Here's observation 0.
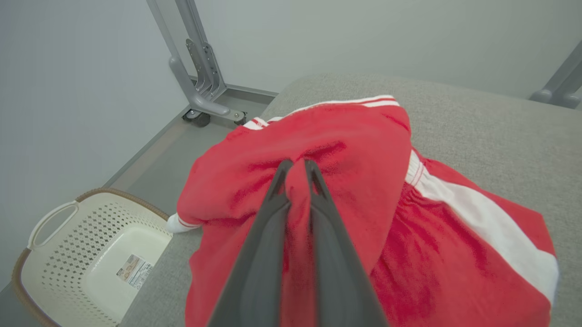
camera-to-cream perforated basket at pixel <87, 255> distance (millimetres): 451
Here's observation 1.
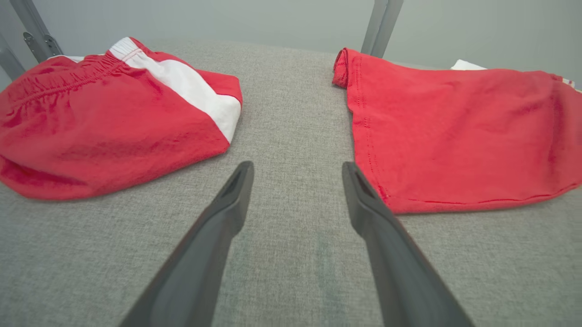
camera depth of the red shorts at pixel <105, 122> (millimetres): 143
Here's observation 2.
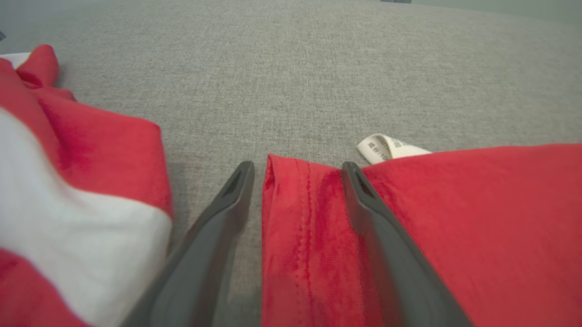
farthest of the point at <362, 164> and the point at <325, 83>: point at <325, 83>
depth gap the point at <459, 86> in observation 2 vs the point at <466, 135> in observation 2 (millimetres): 21
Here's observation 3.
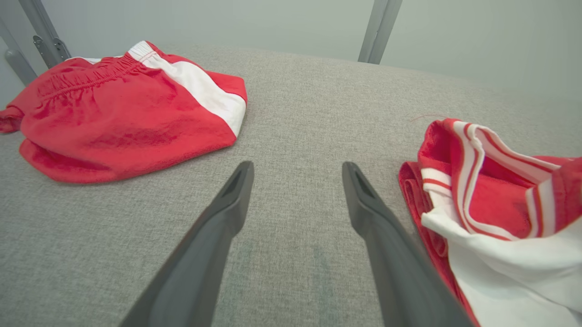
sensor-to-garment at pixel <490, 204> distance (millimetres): 143
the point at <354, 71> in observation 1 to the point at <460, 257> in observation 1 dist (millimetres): 202
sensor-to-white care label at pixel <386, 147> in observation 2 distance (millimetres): 103
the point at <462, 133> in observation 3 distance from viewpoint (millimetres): 144
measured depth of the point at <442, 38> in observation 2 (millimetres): 165
